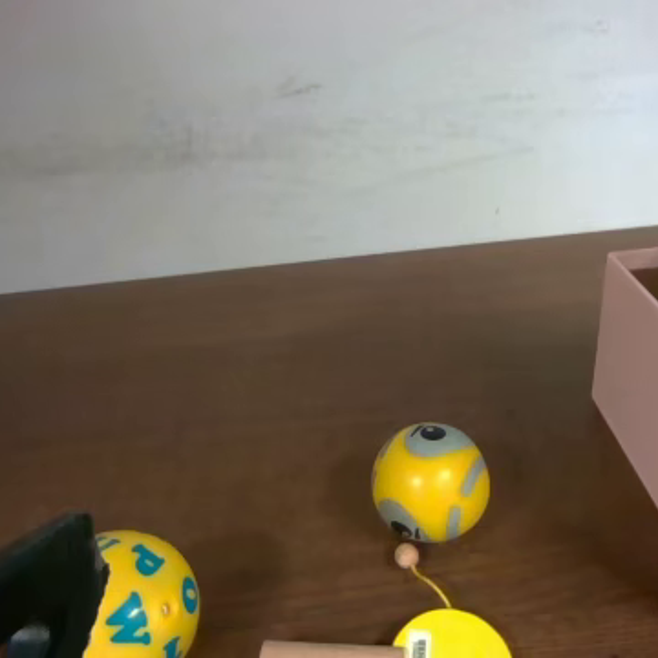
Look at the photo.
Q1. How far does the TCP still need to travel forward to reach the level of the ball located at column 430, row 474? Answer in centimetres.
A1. 14.3cm

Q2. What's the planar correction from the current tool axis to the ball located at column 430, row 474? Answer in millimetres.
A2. 19mm to the right, 105mm down

